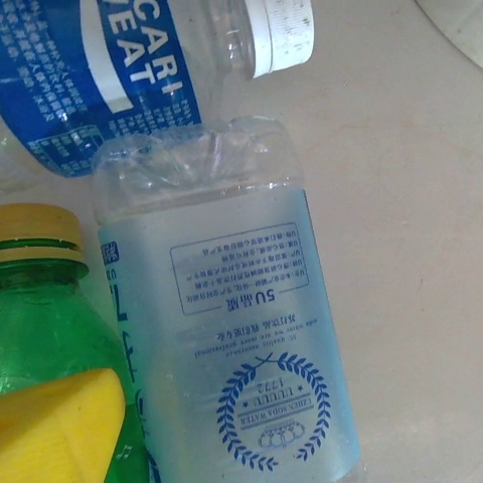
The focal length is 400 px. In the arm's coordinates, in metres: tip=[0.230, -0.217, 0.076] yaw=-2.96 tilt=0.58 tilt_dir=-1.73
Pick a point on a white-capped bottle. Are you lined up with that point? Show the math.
White-capped bottle: pixel (75, 74)
Spot straight below the gripper: (269, 346)
Offset right in the image ≈ -0.052 m
Offset up in the image ≈ 0.075 m
Image right, in the arm's axes = (cos(yaw), sin(yaw)) = (cos(-2.96), sin(-2.96)) = (-0.984, -0.181)
Image up, in the arm's axes = (-sin(yaw), cos(yaw)) = (0.181, -0.984)
Move = offset right × image right + offset up × image up = -0.052 × (-0.984, -0.181) + 0.075 × (0.181, -0.984) = (0.065, -0.064) m
New position = tip + move = (0.230, -0.217) + (0.065, -0.064) = (0.295, -0.281) m
Length of the move = √(0.065² + (-0.064)²) = 0.091 m
Lined up (within 0.02 m)? 0.091 ≥ 0.02, so no
